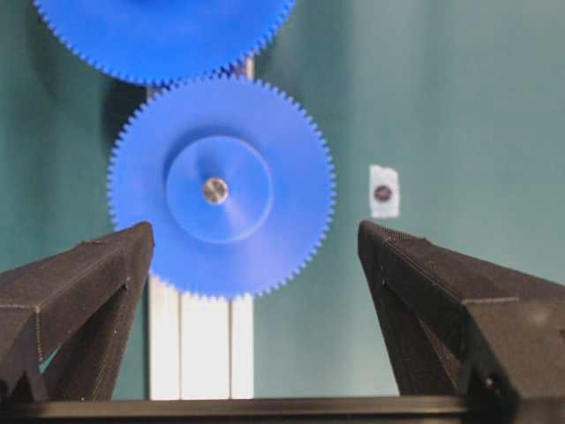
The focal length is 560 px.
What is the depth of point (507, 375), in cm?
8.4
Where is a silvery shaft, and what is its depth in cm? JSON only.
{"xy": [216, 189], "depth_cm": 28.0}
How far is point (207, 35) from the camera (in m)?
0.31
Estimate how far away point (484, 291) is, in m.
0.10
